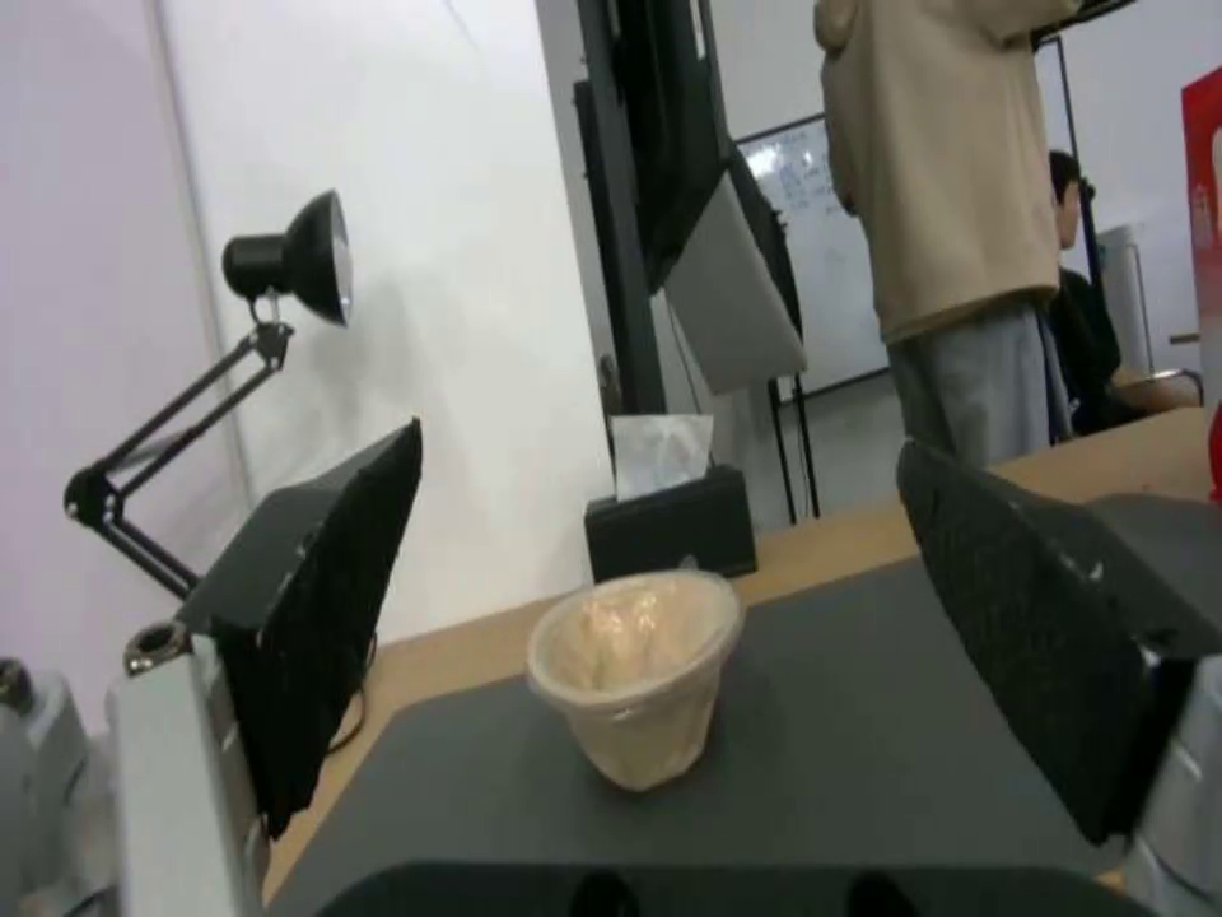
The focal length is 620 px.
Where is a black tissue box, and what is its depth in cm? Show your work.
Location: (698, 520)
Opposite edges: (588, 544), (750, 517)
Span in pixels = sqrt((750 - 588)^2 + (544 - 517)^2) = 164 px
Physical span: about 19.4 cm
Depth = focal length * physical span / span in pixels = 620 * 19.4 / 164 = 73.3 cm
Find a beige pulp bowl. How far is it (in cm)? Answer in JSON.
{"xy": [625, 657], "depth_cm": 49.5}
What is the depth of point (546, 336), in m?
0.950
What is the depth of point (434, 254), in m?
0.950
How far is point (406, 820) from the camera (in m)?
0.443
